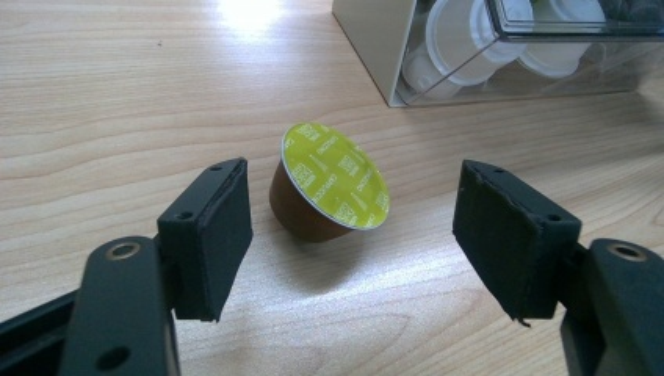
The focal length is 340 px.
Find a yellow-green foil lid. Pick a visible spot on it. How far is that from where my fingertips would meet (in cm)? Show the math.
Where the fingertips would meet: pixel (347, 173), depth ≈ 10.8 cm
Yellow-green foil lid: pixel (335, 176), depth ≈ 13.6 cm
Forward = object depth - fingertip depth = 13.6 - 10.8 = 2.8 cm
Right of the fingertips ≈ -0.3 cm
Down from the fingertips ≈ 0.0 cm
Total distance = sqrt(forward^2 + right^2 + down^2) = sqrt(2.8^2 + (-0.3)^2 + 0.0^2) = 2.8 cm
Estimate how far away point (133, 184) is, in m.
0.16
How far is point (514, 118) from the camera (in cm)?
24.5
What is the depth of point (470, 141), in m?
0.22
